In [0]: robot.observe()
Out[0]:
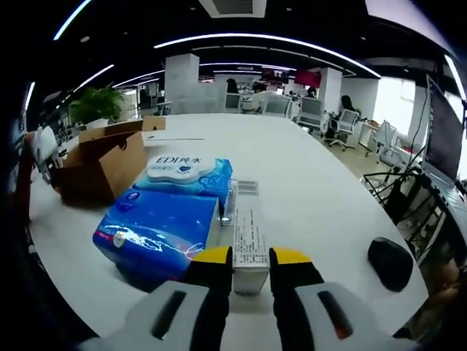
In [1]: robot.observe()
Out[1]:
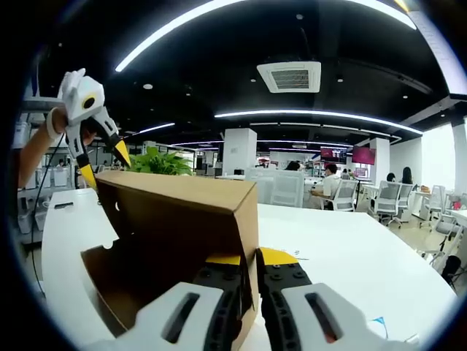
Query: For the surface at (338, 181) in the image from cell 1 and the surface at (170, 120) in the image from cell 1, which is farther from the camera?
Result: The surface at (170, 120) in the image from cell 1
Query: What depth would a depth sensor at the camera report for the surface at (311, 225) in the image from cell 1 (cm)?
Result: 65cm
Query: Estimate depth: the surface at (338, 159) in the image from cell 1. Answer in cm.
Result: 289cm
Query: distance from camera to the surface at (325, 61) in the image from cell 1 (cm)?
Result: 157cm
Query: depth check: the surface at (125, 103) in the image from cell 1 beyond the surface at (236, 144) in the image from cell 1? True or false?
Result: False
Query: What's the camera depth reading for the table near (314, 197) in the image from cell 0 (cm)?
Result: 27cm
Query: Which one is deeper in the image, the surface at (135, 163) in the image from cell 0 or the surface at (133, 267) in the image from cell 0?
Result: The surface at (135, 163) in the image from cell 0
